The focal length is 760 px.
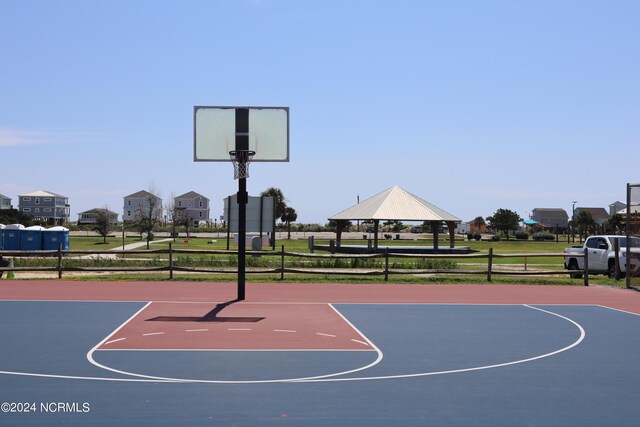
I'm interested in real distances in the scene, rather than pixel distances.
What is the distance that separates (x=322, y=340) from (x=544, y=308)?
9.16 metres

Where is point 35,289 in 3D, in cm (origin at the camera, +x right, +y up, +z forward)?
(-919, -246, 2470)

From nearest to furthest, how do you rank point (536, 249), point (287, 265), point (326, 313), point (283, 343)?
point (283, 343) < point (326, 313) < point (287, 265) < point (536, 249)

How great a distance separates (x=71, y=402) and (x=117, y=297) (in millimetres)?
13624

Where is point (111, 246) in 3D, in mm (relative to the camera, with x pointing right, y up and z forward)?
(-17950, -2841, 65812)

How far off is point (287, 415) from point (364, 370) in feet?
9.79

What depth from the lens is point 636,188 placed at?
2747cm

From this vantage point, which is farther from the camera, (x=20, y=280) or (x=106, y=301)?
(x=20, y=280)

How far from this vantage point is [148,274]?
103 ft

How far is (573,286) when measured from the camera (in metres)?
29.1

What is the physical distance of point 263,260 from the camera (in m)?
38.3

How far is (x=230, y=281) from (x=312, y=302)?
24.1ft

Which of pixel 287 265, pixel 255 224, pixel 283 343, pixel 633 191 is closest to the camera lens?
pixel 283 343

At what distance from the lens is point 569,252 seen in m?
36.6

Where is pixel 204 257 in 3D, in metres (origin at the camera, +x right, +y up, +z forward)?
(-6.69, -2.55, 44.31)

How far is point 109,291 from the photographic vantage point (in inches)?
960

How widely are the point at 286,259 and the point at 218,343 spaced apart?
28860 millimetres

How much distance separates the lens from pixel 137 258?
1801 inches

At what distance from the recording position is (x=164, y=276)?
30.0m

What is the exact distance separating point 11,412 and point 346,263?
1088 inches

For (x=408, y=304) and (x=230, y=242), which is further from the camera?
(x=230, y=242)

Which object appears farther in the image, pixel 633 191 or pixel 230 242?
pixel 230 242

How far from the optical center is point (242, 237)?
880 inches
